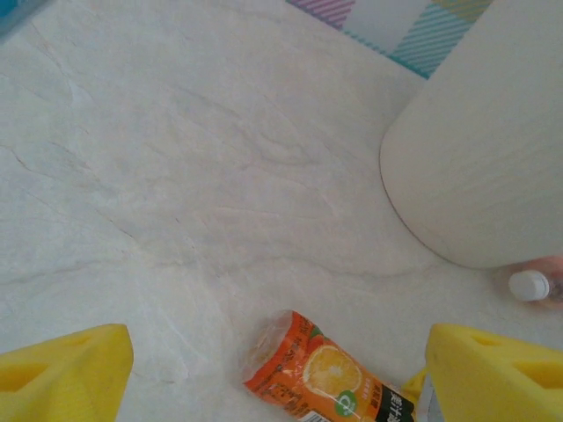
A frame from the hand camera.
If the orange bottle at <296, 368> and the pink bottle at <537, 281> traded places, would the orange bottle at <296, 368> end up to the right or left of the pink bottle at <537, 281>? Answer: Right
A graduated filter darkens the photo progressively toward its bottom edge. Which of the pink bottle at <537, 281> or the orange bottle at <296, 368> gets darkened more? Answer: The orange bottle
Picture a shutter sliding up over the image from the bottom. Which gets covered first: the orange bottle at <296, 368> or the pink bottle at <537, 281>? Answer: The orange bottle
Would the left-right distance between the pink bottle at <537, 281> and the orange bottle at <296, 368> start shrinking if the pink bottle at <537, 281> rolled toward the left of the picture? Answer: Yes
